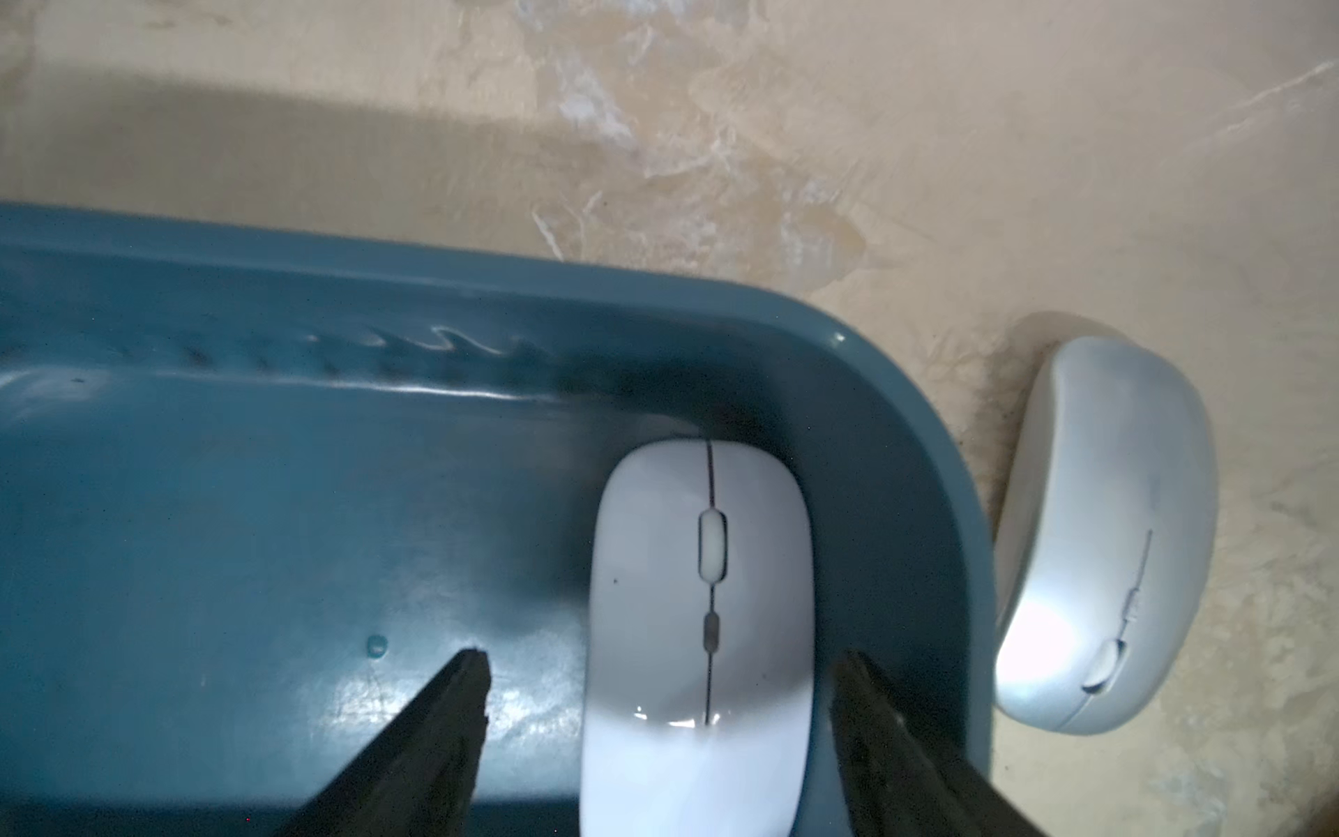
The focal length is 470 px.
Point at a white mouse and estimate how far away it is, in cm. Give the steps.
Pixel: (699, 664)
Endpoints: (590, 635), (813, 645)
Span in the image = √((813 - 590)² + (645 - 635)²) = 223 px
Actual span ≈ 5.5 cm
Distance = focal length × actual span / span in the image = 470 × 5.5 / 223 = 11.6 cm
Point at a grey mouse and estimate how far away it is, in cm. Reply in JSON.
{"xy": [1104, 538], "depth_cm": 13.0}
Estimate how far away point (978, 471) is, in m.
0.151
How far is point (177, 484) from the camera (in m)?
0.120
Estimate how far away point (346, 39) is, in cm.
12.8
